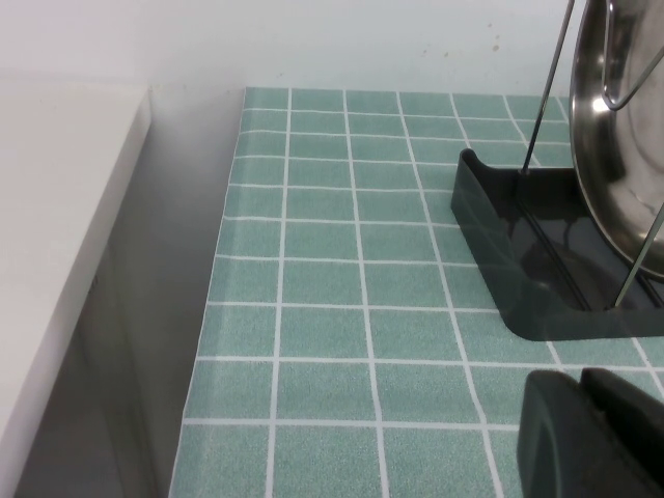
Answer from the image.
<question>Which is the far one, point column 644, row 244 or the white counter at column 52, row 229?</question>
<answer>The white counter at column 52, row 229</answer>
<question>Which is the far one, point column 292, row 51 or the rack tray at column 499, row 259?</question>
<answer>Point column 292, row 51</answer>
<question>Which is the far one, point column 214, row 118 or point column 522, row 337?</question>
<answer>Point column 214, row 118</answer>
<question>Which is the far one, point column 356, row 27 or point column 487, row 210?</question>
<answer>Point column 356, row 27</answer>
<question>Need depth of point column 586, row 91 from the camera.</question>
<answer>43.9 cm</answer>
